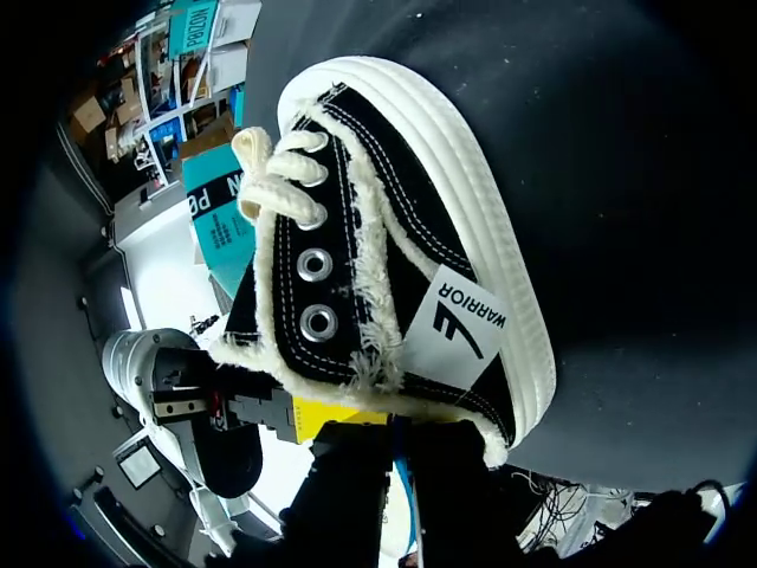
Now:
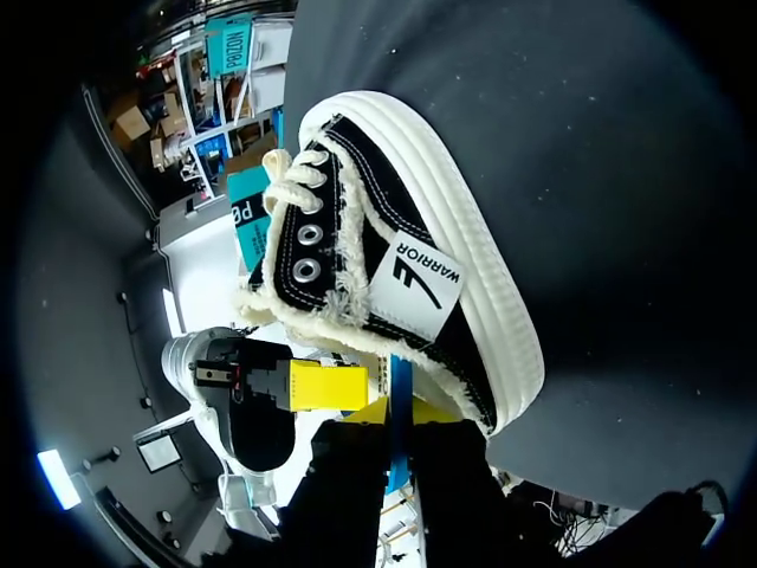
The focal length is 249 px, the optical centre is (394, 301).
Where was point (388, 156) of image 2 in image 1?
[413, 147]
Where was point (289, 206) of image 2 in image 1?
[278, 218]
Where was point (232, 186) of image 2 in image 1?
[187, 172]
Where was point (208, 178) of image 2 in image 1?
[162, 164]
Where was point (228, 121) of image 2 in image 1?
[184, 103]
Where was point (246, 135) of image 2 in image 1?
[201, 117]
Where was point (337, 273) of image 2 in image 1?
[361, 326]
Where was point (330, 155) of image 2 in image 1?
[331, 139]
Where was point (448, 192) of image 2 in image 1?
[488, 203]
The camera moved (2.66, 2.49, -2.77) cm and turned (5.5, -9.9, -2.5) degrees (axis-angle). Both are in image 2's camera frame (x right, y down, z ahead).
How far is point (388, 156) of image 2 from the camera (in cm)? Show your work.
Match in image 1: (413, 147)
Lens distortion: too large to triangulate
Depth ≈ 11.0 cm
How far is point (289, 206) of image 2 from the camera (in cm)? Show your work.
Match in image 1: (278, 218)
Lens distortion: too large to triangulate
Depth ≈ 10.8 cm
